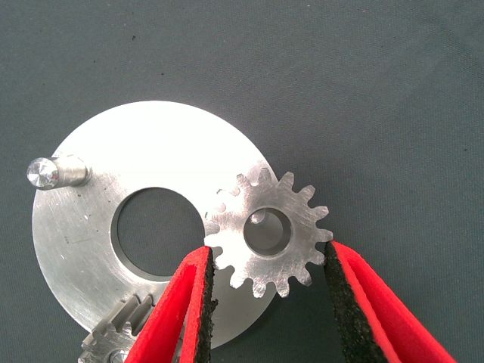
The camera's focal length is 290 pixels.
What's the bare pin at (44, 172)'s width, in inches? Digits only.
0.5
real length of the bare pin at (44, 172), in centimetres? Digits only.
3.0
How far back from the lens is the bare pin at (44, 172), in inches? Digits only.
4.8
